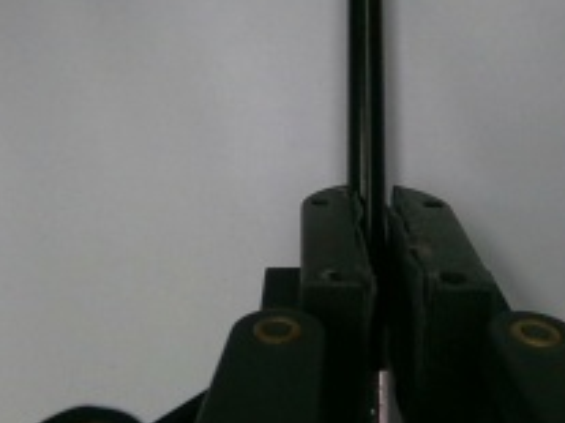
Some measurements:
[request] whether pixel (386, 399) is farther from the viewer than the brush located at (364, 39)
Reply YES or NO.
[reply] NO
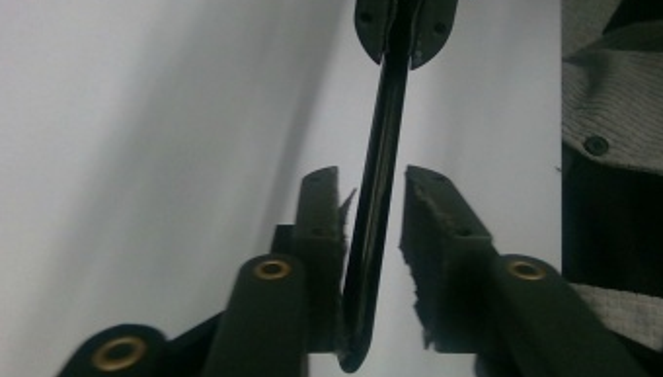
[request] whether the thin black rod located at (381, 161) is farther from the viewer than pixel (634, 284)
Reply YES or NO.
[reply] NO
